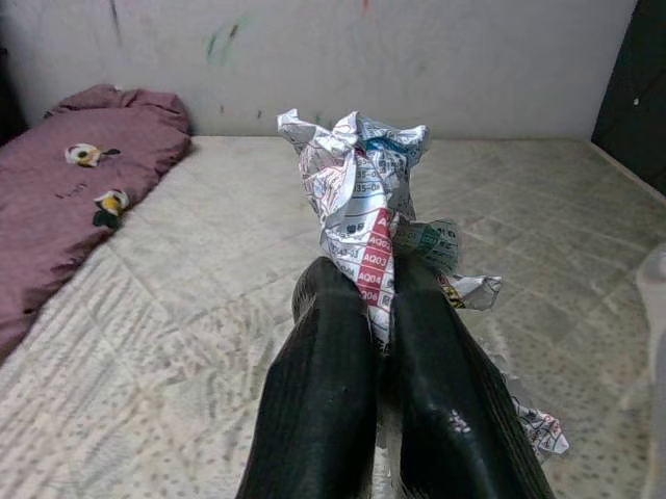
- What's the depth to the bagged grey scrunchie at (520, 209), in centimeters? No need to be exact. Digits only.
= Not in view
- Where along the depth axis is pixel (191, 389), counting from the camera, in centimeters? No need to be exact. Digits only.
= 56
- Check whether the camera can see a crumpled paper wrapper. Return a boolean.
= True
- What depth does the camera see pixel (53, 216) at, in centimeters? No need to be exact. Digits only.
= 89
